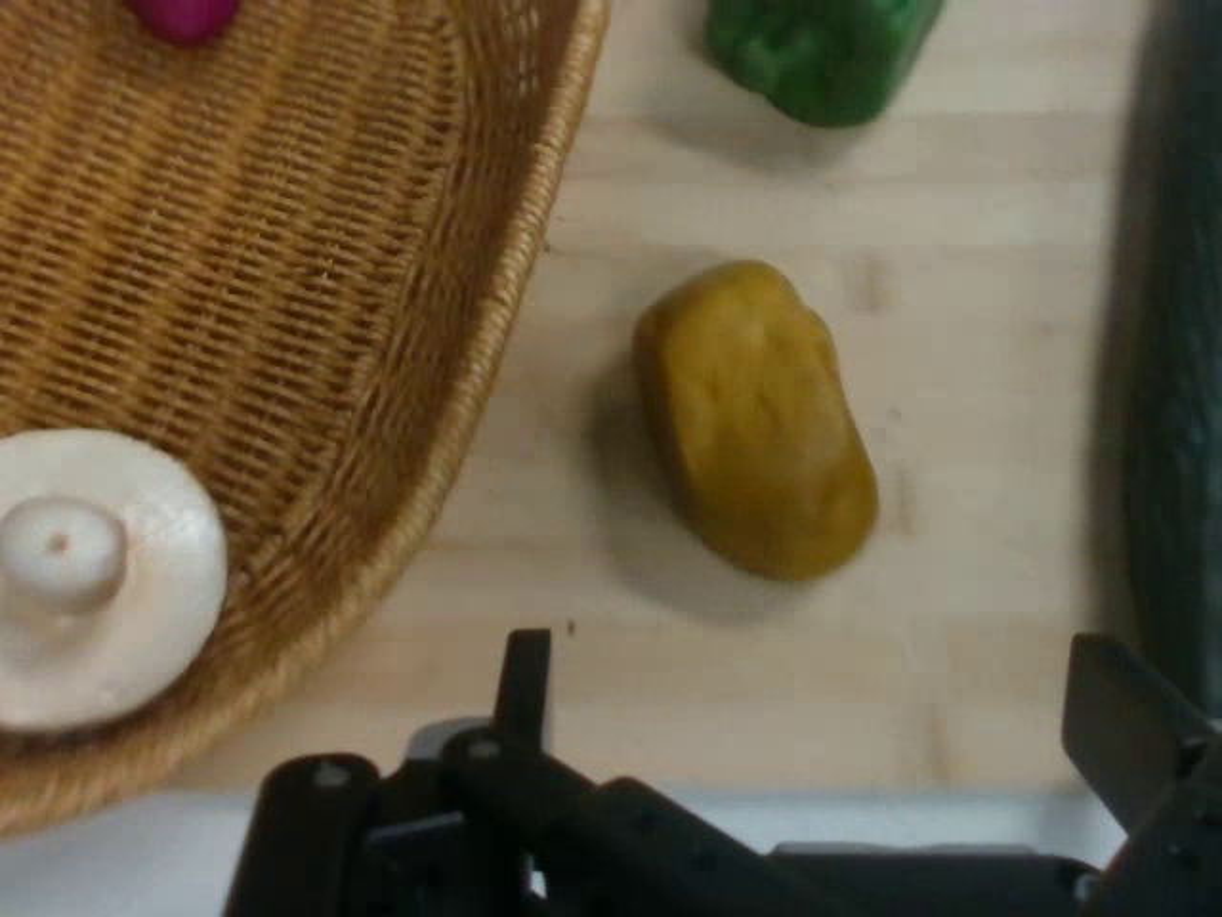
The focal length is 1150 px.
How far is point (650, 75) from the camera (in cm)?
38.8
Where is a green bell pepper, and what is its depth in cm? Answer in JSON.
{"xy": [821, 46], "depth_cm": 35.3}
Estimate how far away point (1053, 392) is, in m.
0.36
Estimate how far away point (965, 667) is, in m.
0.33
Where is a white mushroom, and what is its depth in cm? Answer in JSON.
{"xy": [86, 575], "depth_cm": 25.5}
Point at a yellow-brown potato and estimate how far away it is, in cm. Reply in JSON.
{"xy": [758, 423], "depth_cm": 30.5}
